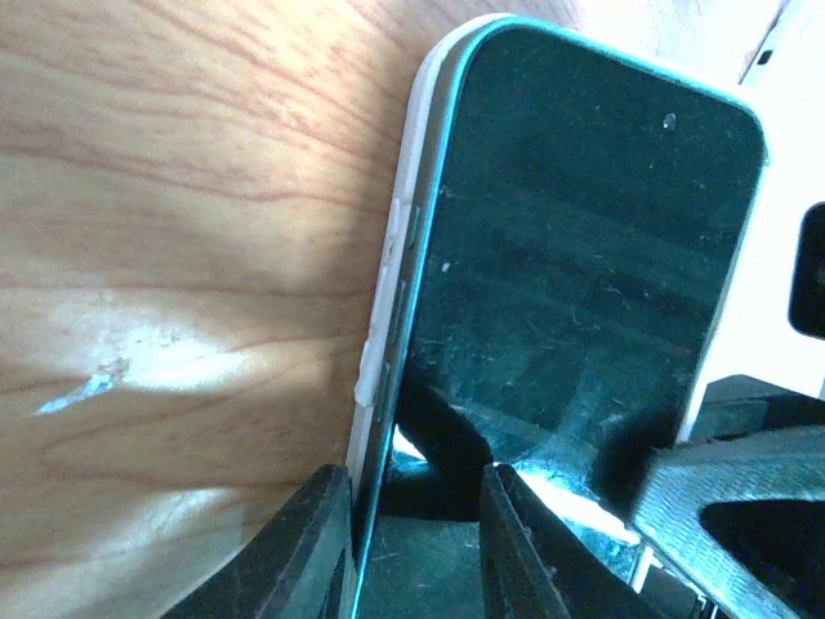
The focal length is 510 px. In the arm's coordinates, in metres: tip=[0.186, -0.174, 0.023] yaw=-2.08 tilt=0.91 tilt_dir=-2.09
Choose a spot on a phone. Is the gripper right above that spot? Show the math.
Phone: pixel (576, 181)
Spot straight below the gripper: (415, 495)
Error right in the image ≈ 0.036 m
Error up in the image ≈ 0.054 m
Image right, in the arm's axes = (cos(yaw), sin(yaw)) = (cos(-2.08), sin(-2.08)) = (-0.487, -0.873)
Image up, in the arm's axes = (-sin(yaw), cos(yaw)) = (0.873, -0.487)
Move = error right × image right + error up × image up = 0.036 × (-0.487, -0.873) + 0.054 × (0.873, -0.487) = (0.030, -0.058) m
Goal = tip + move = (0.186, -0.174) + (0.030, -0.058) = (0.216, -0.232) m
Length of the move = √(0.030² + (-0.058)²) = 0.065 m
Lined up (within 0.02 m)? 0.065 ≥ 0.02, so no
